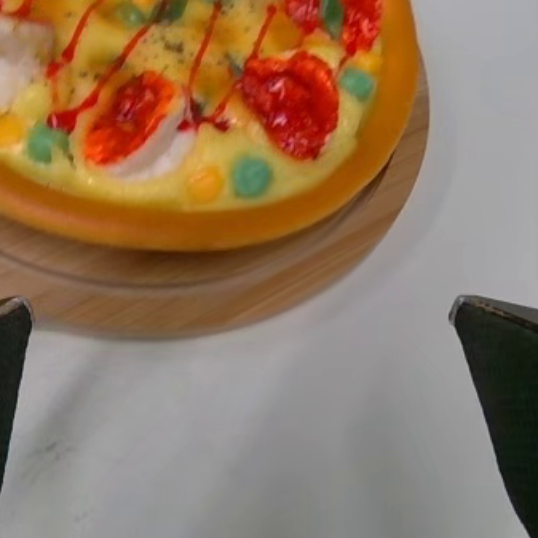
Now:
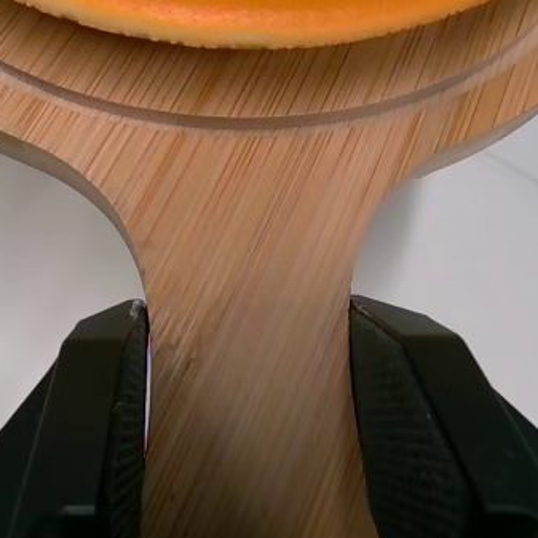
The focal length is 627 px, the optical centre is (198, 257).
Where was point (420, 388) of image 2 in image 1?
on the gripper
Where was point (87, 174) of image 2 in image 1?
moved
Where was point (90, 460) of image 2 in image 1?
on the gripper
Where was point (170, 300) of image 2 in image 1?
moved
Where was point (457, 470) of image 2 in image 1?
on the gripper
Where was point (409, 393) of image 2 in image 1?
on the gripper
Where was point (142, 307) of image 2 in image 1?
on the gripper
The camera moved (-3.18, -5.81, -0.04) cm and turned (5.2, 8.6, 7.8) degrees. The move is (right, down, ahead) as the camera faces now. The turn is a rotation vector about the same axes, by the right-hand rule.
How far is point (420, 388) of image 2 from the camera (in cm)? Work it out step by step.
Same point in image 1: it moves with the camera, so can't triangulate
Depth ≈ 7.0 cm
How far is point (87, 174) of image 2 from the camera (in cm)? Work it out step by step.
Same point in image 1: it moved, so can't triangulate
Depth ≈ 10.8 cm
